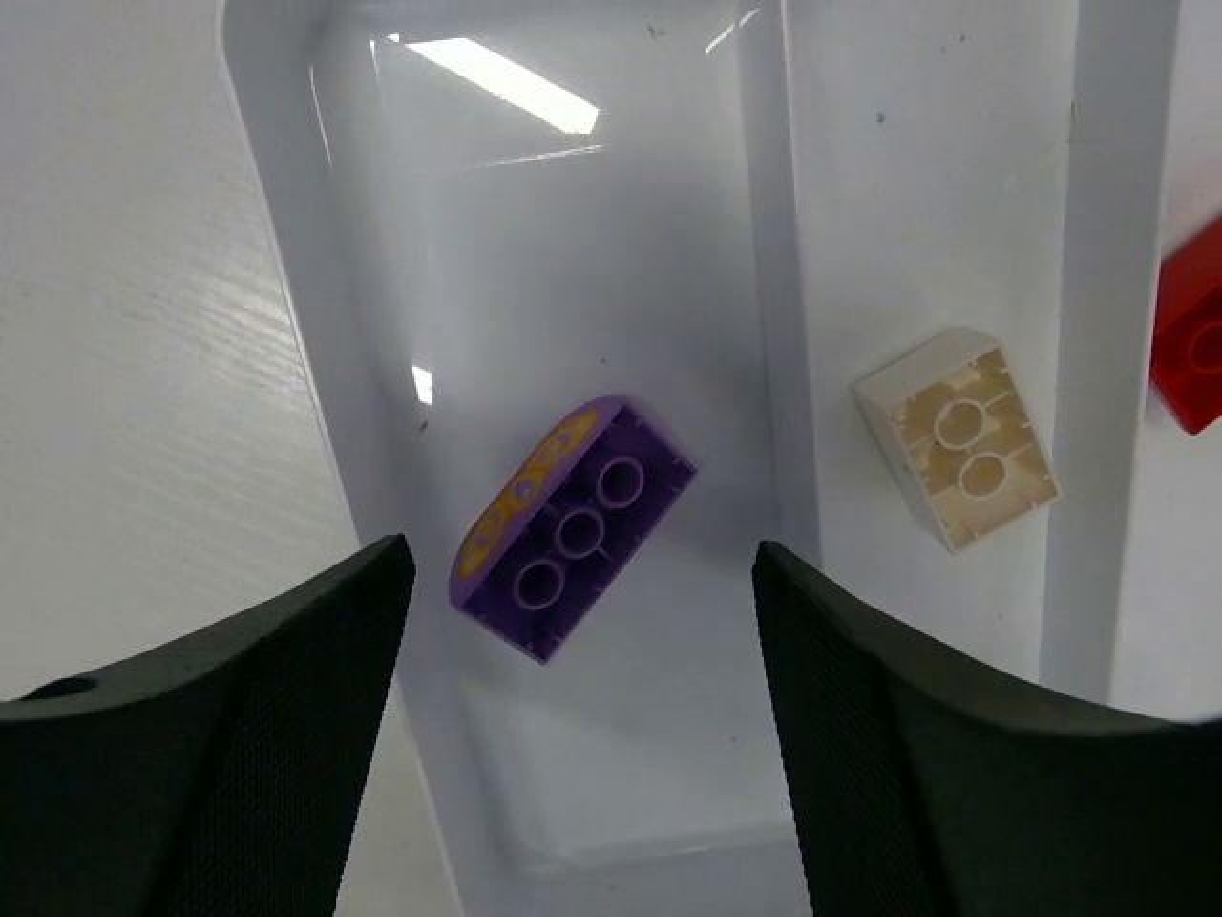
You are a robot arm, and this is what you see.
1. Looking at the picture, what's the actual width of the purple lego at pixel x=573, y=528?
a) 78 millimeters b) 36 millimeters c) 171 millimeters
b)
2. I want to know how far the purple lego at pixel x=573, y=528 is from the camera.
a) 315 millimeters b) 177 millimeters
b)
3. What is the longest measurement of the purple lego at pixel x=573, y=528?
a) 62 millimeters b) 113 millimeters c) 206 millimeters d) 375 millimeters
a)
